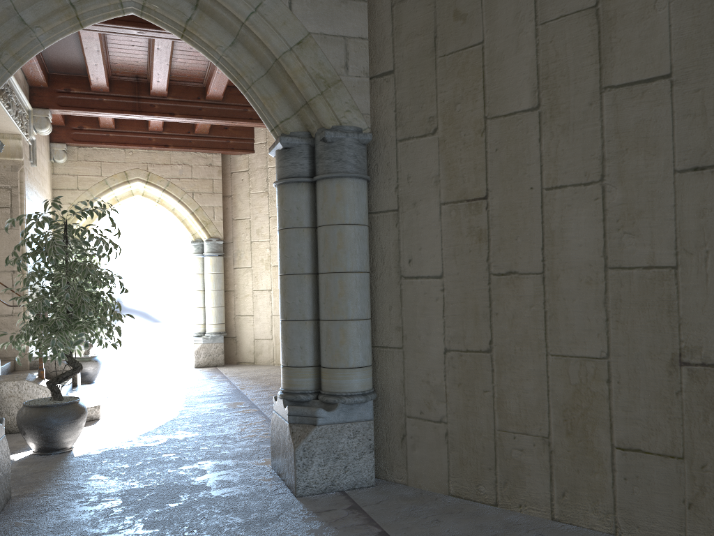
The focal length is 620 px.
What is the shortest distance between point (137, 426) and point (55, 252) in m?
1.47

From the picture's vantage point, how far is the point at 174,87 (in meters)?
6.78

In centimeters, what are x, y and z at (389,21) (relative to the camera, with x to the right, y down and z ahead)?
(16, -136, 306)

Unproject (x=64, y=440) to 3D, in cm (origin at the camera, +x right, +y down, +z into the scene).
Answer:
(-182, 89, 384)

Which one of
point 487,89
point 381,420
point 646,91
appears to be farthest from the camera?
point 381,420

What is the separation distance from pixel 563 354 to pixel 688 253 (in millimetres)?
597

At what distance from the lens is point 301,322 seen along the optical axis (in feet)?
10.1

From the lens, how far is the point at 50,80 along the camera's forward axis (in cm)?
637

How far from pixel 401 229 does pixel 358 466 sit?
1172 millimetres

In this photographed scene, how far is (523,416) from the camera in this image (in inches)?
103

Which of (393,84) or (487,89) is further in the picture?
(393,84)

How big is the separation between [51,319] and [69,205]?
14.6 feet

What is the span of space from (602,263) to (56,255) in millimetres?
3101

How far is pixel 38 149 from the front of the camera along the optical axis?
6.83 metres

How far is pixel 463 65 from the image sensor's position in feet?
9.10

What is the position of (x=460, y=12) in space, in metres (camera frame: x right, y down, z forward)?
(0.47, -1.28, 2.78)

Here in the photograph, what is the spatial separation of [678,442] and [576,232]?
0.86 metres

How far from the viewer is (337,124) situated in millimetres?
3011

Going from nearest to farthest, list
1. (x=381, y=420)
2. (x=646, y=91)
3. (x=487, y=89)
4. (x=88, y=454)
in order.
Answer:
1. (x=646, y=91)
2. (x=487, y=89)
3. (x=381, y=420)
4. (x=88, y=454)

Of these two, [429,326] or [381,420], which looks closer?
[429,326]

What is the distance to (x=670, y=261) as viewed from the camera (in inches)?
87.1

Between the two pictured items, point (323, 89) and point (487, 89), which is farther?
point (323, 89)

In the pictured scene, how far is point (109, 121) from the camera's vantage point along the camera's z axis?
7600mm
